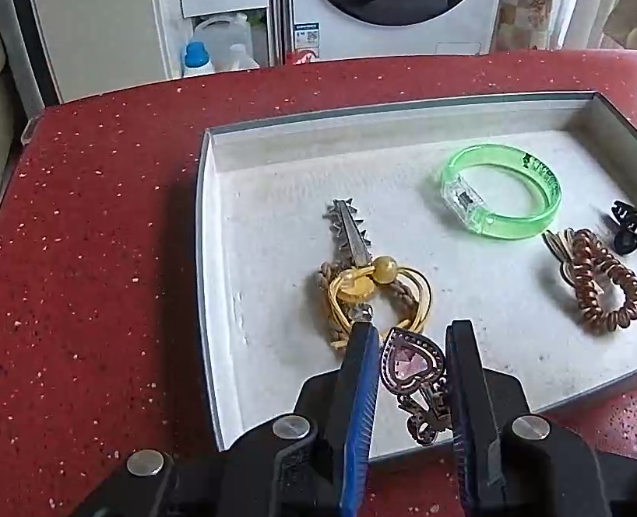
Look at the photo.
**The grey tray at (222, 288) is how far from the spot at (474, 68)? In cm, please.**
Roughly 30.4cm in a straight line.

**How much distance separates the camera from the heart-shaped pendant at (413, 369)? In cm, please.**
Roughly 13.1cm.

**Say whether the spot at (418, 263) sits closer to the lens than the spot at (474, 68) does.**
yes

